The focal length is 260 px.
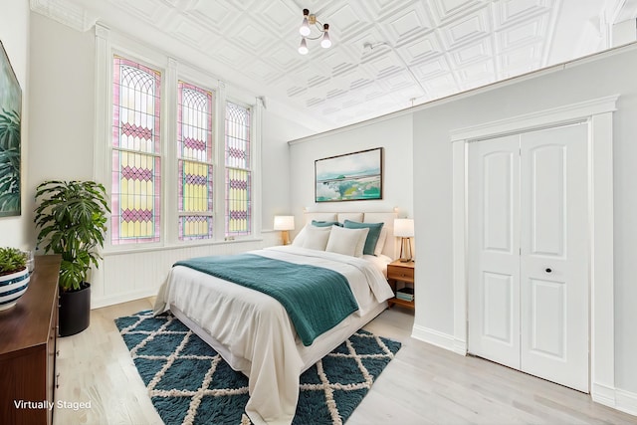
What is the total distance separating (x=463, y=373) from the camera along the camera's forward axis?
200cm

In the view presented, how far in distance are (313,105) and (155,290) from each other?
4.02 meters

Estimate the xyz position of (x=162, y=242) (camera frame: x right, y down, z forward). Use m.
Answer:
(-2.19, 0.42, 3.69)

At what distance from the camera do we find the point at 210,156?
4223 mm

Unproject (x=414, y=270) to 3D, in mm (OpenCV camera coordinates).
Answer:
(1014, 610, 2771)

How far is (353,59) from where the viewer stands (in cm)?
358

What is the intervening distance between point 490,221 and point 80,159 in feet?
14.1

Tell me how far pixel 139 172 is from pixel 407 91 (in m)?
4.26

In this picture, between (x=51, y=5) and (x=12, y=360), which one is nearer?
(x=12, y=360)

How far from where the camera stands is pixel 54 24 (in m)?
2.83

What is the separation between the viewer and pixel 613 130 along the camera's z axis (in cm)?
170

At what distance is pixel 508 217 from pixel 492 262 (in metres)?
0.39

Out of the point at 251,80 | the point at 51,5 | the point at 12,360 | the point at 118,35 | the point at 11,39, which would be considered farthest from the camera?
the point at 251,80

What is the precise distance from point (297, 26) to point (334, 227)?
2534mm

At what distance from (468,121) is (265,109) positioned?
12.3 feet

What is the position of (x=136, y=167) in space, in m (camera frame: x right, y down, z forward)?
(-2.43, -0.60, 3.52)

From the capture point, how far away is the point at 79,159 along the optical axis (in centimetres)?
299

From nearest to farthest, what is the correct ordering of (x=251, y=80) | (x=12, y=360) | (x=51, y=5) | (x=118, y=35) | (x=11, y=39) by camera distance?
(x=12, y=360), (x=11, y=39), (x=51, y=5), (x=118, y=35), (x=251, y=80)

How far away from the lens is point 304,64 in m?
3.72

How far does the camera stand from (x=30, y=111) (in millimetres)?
2662

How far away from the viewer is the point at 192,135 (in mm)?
4043

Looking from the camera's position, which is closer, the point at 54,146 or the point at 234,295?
the point at 234,295

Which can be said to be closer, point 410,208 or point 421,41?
point 421,41
